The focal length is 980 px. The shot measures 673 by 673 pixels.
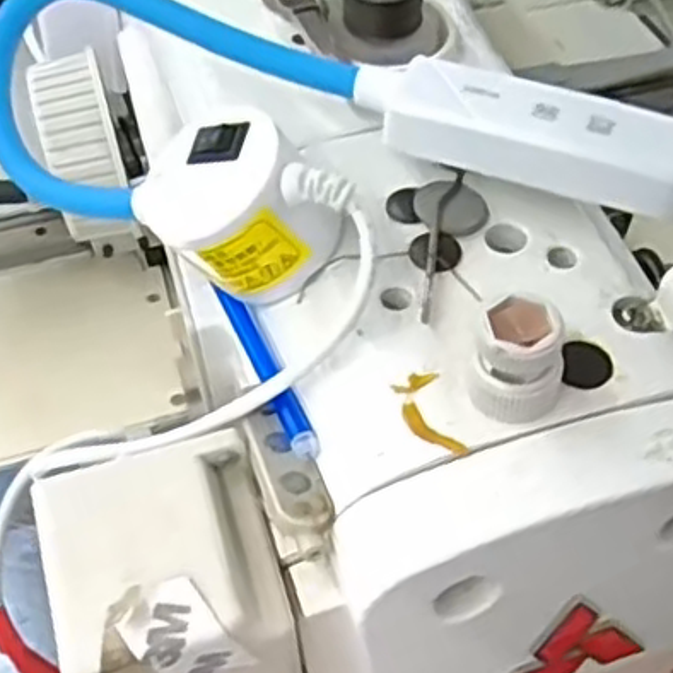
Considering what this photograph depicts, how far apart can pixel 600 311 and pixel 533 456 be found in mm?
43

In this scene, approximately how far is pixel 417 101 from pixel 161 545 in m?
0.115

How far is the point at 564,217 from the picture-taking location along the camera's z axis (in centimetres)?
23.4

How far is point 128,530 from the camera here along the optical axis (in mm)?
194

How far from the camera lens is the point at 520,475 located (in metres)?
0.191

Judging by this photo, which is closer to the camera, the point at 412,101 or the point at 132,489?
the point at 132,489

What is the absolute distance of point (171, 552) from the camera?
189 millimetres

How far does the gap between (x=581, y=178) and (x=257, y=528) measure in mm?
106

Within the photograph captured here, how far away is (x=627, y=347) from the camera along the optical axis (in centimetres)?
20.9

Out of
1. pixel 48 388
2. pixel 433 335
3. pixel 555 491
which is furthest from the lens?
pixel 48 388

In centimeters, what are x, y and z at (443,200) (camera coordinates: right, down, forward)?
(2.6, -3.3, 23.4)

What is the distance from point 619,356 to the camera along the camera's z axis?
8.19 inches

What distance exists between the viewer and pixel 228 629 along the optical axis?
0.183 metres

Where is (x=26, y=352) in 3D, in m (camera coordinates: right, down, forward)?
(-0.174, 0.009, 0.561)

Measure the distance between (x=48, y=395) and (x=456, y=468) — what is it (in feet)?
1.300

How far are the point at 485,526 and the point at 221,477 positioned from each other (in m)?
0.058

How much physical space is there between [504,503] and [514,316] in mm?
36

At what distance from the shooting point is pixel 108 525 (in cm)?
19.5

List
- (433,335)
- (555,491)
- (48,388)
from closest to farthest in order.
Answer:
(555,491)
(433,335)
(48,388)

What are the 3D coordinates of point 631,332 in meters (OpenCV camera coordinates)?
(0.065, -0.001, 0.212)

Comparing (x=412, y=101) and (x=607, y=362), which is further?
(x=412, y=101)

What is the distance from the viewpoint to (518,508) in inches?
7.45

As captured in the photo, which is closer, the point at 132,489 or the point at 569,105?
the point at 132,489
